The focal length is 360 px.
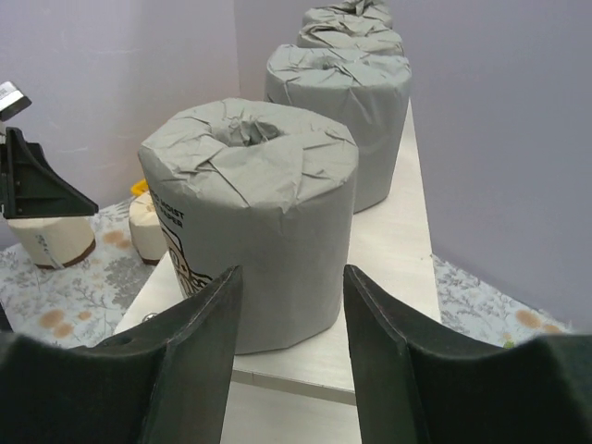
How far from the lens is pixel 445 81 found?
636 mm

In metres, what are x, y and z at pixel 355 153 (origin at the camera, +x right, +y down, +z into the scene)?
(0.027, -0.033, 0.167)

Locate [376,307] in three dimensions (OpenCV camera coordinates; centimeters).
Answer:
(2.1, 2.2, 9.7)

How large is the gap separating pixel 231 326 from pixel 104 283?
0.68m

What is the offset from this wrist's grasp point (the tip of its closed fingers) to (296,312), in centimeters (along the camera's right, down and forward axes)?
(0.1, 2.5, 3.6)

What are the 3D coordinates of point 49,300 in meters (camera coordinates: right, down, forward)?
(-0.455, 0.136, 0.662)

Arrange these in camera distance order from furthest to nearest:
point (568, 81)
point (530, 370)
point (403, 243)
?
point (568, 81) > point (403, 243) > point (530, 370)

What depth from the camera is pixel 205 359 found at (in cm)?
8.8

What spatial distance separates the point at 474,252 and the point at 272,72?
2.072 feet

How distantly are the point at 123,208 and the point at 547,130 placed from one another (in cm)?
88.1

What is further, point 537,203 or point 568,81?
point 537,203

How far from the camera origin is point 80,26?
2.330ft

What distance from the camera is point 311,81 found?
0.24 metres

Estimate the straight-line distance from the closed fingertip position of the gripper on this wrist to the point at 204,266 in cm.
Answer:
4.3

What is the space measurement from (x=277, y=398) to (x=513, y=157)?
1.764 feet

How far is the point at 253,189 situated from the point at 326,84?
0.13 metres

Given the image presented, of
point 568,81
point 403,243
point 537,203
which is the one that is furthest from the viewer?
point 537,203

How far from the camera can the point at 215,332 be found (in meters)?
0.10

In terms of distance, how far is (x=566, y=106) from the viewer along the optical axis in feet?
1.74

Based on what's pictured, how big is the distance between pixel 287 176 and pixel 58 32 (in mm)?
792

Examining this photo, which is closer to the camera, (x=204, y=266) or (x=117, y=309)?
(x=204, y=266)

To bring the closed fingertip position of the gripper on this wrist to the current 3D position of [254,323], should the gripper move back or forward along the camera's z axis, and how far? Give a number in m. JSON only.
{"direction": "forward", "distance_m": 0.039}

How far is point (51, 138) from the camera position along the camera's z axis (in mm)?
764

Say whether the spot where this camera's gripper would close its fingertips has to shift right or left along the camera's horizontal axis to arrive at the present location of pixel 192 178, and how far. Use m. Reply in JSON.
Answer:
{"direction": "left", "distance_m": 0.040}

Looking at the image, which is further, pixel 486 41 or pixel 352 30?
pixel 486 41

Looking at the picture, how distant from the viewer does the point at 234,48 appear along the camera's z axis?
980mm

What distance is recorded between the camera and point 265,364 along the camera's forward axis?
204mm
